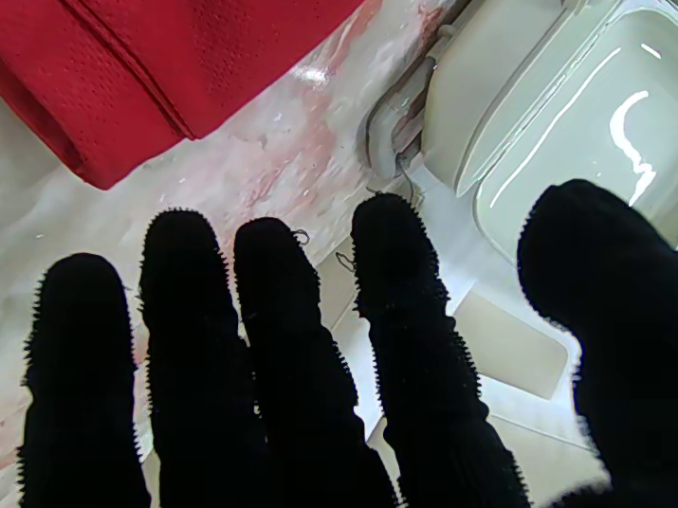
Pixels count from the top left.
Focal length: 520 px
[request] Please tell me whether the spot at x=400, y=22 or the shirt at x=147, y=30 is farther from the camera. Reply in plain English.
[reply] The spot at x=400, y=22 is deeper.
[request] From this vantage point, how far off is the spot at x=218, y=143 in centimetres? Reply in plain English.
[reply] The depth is 23.0 centimeters.
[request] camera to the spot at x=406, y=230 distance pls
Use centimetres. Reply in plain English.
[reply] 11.6 centimeters or so.
